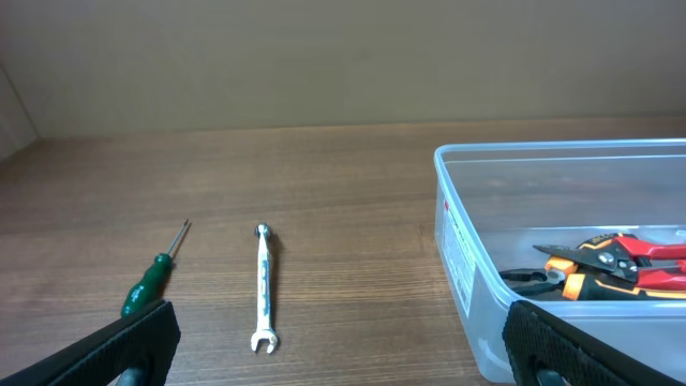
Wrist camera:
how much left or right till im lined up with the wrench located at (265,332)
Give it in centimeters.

My estimate is 6.1 cm to the left.

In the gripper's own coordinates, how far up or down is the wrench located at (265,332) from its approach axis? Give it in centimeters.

Move 14.3 cm down.

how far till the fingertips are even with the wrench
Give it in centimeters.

About 12.4 cm along the axis.

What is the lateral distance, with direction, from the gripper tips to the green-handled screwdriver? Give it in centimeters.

From here, 17.1 cm to the left.

